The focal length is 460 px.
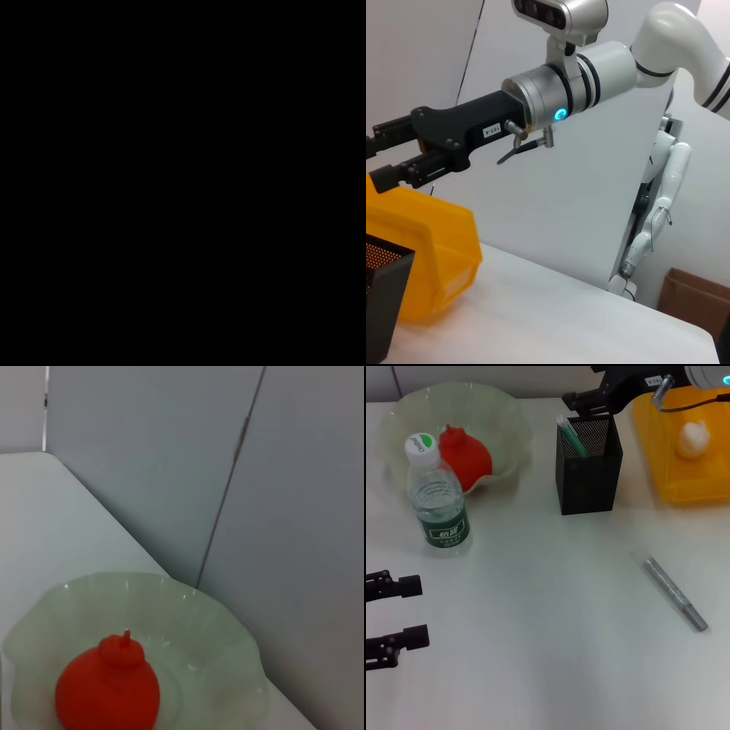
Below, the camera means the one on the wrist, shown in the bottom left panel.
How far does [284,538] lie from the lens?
452 mm

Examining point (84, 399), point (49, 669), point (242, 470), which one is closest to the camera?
point (49, 669)

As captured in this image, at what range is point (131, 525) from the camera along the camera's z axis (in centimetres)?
65.3

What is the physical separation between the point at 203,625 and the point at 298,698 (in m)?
0.125

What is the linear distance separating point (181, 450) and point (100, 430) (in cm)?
17.6

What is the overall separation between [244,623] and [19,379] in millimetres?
506

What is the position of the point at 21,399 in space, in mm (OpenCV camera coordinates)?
(-253, -236, 722)

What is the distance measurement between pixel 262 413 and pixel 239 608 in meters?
0.210

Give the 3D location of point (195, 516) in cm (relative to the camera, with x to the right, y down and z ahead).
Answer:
(1.6, -3.7, 54.6)

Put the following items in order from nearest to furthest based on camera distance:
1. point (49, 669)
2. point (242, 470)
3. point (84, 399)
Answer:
1. point (49, 669)
2. point (242, 470)
3. point (84, 399)

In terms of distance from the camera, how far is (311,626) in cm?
44.6

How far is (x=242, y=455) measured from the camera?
1.544ft

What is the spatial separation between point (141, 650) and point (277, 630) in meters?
0.176

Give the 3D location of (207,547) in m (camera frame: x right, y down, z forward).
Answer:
(0.030, 0.000, 0.543)

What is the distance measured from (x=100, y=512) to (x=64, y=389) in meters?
0.207

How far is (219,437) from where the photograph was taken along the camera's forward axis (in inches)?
19.33

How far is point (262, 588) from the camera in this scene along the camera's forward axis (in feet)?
1.602

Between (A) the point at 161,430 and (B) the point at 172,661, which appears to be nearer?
(B) the point at 172,661

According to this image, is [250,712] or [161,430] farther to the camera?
[161,430]

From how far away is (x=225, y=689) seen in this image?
41.6 cm

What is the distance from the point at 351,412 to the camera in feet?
1.235

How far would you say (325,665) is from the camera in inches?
17.37
